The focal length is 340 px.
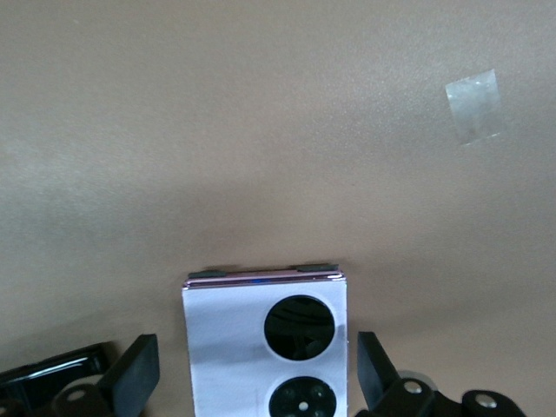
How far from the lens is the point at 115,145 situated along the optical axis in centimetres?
15.0

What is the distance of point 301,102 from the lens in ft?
0.497

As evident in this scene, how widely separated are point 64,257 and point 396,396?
0.497ft

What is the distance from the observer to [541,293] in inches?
6.75

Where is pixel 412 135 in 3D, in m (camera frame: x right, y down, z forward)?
(0.061, -0.036, 0.156)

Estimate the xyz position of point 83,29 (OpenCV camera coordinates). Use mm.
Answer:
(-84, -78, 142)

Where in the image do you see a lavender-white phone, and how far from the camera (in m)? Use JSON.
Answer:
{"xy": [265, 347], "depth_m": 0.154}

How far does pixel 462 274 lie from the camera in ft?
0.552

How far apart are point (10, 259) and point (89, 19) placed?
4.48 inches

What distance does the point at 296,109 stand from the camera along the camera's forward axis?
0.498 ft

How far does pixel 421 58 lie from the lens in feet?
0.495

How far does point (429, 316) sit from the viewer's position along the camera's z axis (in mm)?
171

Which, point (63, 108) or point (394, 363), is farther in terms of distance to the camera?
point (394, 363)

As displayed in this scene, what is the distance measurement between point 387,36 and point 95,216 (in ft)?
0.510

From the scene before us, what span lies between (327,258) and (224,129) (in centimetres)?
7.8

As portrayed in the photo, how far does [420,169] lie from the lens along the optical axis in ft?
0.522

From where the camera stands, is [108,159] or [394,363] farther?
[394,363]
